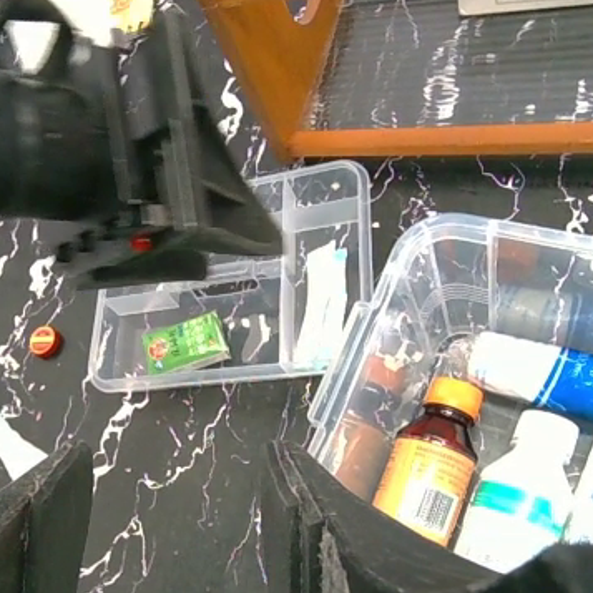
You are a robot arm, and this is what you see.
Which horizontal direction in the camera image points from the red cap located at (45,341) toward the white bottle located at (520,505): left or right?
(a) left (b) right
b

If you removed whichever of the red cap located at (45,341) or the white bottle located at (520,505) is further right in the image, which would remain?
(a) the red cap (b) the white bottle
a

